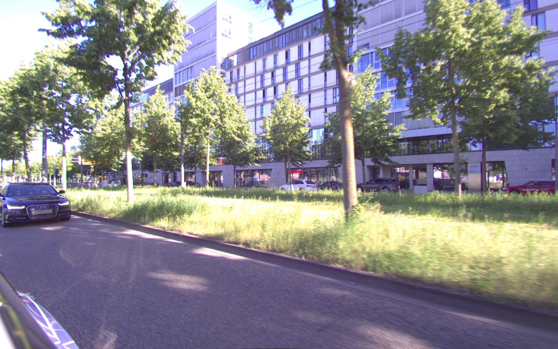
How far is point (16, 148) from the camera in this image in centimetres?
3176

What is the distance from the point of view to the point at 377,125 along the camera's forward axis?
27015 millimetres

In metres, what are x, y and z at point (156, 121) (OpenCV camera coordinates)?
(-12.95, -5.50, 31.70)

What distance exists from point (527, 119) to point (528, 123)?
129 cm

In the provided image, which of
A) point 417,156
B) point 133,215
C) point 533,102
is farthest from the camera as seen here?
point 417,156

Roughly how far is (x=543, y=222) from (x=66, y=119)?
71.7ft

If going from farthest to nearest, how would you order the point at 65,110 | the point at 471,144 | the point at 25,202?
the point at 471,144
the point at 65,110
the point at 25,202

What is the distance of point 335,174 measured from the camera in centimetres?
4680

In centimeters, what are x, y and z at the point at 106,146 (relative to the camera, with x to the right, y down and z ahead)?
(-2348, -372, 4054)

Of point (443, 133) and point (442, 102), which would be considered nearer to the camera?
point (442, 102)

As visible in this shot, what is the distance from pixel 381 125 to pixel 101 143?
1429 inches

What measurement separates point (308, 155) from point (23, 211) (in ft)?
99.4

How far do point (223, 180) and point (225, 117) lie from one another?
49.7 m

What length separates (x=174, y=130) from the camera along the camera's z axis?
3366 centimetres

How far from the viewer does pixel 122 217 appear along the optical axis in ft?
30.5

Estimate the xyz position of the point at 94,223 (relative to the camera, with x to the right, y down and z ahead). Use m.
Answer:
(-6.20, 1.68, 9.94)

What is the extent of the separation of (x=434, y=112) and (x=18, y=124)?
97.3 ft

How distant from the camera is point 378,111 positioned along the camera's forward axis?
2685 centimetres

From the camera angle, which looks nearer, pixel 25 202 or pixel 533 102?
pixel 25 202

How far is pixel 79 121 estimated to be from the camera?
17.7m

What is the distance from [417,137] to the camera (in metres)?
38.5

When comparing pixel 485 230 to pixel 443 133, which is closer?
pixel 485 230

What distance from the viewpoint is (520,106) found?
73.0ft
